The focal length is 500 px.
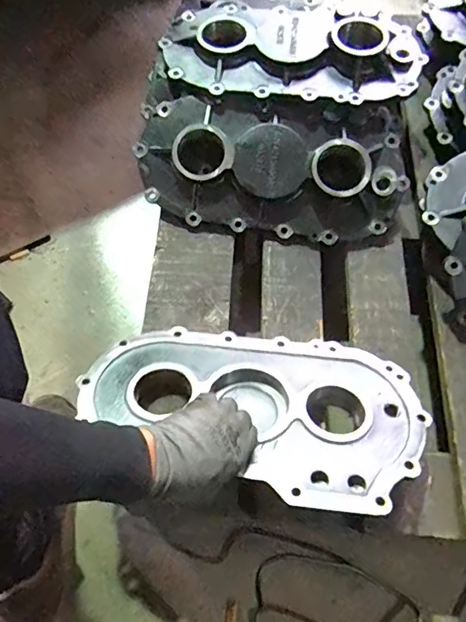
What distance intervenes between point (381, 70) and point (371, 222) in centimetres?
23.1

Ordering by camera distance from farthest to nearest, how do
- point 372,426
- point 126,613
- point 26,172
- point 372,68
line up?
point 26,172 → point 372,68 → point 126,613 → point 372,426

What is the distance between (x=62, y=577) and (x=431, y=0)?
1.104 meters

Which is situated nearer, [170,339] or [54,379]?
[170,339]

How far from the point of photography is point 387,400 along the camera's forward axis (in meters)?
0.613

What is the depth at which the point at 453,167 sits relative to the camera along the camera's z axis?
2.428ft

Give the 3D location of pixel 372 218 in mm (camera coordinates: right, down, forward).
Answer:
(214, -141, 764)

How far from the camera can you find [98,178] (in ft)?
3.391

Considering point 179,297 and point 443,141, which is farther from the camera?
point 443,141

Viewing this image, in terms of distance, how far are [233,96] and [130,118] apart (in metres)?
0.331

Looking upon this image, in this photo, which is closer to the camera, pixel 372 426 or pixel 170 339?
pixel 372 426

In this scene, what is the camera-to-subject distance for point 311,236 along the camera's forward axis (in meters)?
0.771

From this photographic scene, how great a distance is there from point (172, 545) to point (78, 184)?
0.721 metres

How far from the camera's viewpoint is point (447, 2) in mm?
874

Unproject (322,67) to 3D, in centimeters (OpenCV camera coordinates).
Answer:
(13.7, -37.3, 76.3)

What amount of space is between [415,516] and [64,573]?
0.464m

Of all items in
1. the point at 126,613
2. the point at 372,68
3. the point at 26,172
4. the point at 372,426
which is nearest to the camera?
the point at 372,426

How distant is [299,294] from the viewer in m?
0.735

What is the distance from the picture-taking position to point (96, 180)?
1.035 metres

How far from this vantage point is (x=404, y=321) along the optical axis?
28.26 inches

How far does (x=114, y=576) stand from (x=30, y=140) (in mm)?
859

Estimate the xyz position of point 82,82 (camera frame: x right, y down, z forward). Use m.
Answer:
(-0.343, -0.518, 1.131)

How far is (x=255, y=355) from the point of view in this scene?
2.157 ft
